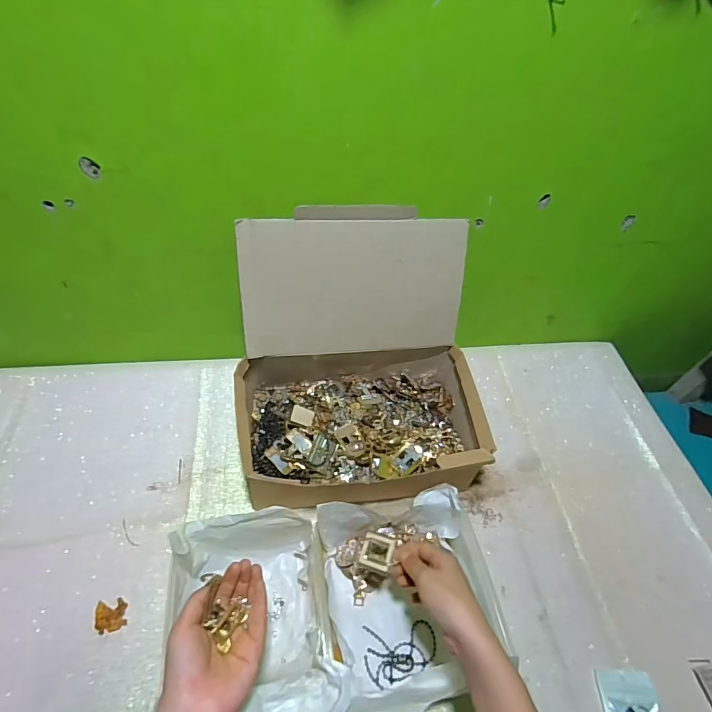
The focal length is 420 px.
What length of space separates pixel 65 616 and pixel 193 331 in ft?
1.292

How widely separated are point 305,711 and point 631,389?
70.0 cm

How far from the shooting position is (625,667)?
500mm

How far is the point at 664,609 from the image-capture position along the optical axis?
541 mm

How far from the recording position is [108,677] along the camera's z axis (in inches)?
17.97

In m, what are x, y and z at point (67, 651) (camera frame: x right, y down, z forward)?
(-0.317, 0.324, 0.464)

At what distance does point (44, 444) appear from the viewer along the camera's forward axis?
61.1 cm

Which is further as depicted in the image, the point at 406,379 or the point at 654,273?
the point at 654,273

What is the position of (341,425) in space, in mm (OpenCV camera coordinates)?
(-21, 101, 610)

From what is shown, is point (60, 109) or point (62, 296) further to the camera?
point (62, 296)

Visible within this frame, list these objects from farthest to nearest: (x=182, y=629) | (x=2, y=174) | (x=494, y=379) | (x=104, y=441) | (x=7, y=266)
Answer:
(x=494, y=379) → (x=104, y=441) → (x=7, y=266) → (x=2, y=174) → (x=182, y=629)

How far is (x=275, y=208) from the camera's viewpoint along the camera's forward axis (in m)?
0.523

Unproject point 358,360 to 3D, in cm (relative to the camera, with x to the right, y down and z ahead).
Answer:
(0.4, 0.7, 67.3)

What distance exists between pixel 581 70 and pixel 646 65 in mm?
77

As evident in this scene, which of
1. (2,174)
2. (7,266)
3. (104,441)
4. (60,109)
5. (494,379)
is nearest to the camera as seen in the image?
(60,109)

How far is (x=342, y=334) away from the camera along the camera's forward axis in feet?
2.014

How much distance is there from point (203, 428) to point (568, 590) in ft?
1.818

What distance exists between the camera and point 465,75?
17.57 inches

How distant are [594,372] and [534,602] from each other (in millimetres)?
431

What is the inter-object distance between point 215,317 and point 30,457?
323 mm

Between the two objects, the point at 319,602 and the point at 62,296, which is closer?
the point at 319,602

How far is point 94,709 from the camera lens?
0.441 meters

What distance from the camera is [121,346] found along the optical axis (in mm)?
700
